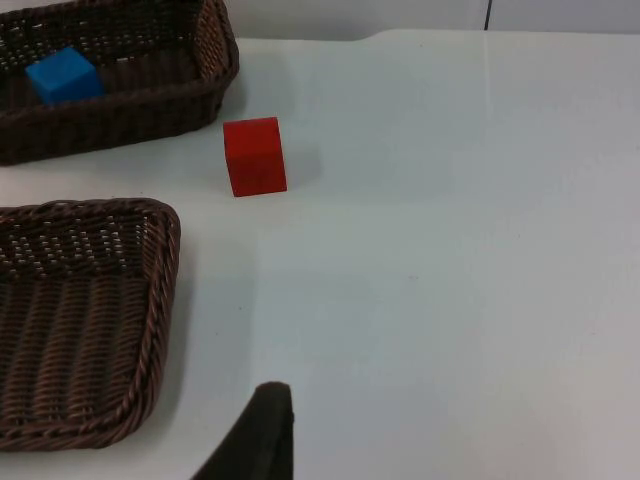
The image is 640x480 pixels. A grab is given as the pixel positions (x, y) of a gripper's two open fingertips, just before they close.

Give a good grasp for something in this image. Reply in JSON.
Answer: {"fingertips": [[217, 167], [294, 158]]}

